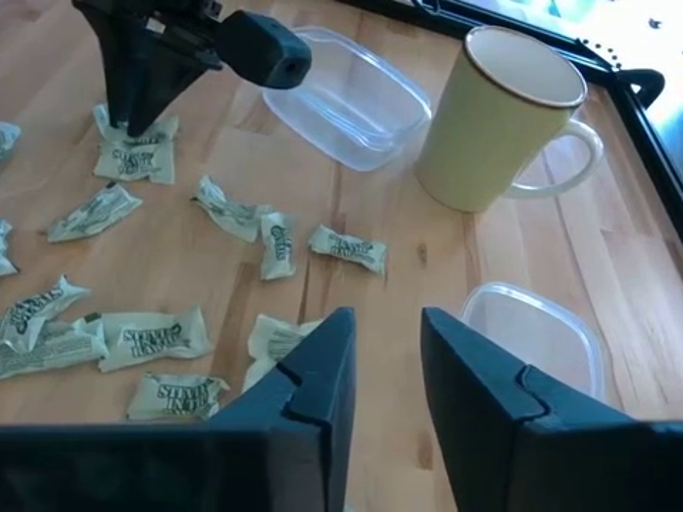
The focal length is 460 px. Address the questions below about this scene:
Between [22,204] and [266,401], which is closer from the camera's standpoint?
[266,401]

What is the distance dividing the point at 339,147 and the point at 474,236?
13.3 cm

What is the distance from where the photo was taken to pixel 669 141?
8.156 feet

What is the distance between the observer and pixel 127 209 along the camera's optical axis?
0.302m

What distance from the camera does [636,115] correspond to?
0.552 meters

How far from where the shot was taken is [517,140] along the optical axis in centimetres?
32.3

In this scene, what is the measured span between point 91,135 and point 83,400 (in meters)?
0.196

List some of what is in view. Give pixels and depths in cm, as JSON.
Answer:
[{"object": "cup", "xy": [507, 117], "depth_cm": 30.8}, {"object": "small tub", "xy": [528, 330], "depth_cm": 27.8}]

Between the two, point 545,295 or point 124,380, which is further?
point 545,295

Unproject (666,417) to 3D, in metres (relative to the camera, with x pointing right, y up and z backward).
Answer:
(0.225, -0.112, -0.313)

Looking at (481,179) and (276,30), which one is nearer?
(276,30)

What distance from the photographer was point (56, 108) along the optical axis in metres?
0.343

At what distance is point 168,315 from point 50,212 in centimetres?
10.5

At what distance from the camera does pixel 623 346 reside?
0.342 meters

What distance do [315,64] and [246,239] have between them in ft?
0.683

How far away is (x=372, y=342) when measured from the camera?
292mm

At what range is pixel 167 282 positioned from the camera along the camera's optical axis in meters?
0.282

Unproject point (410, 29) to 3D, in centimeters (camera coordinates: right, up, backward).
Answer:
(8.5, 28.0, -56.7)
